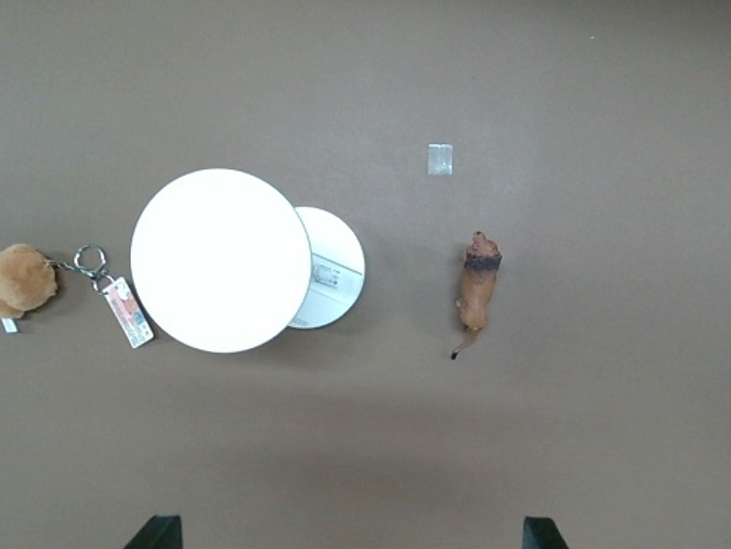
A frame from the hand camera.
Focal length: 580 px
Compute the depth of the spot at pixel x=655, y=225 in camera coordinates. Give it in mm. Roughly is fine. Leave out the unit.
578

Does the spot at pixel x=529, y=104 appear closer to the camera than the spot at pixel x=271, y=195 in this picture?
no

Report the depth value at the spot at pixel x=329, y=51. Give it in mm. Roughly is fine. Leave out the unit.
588

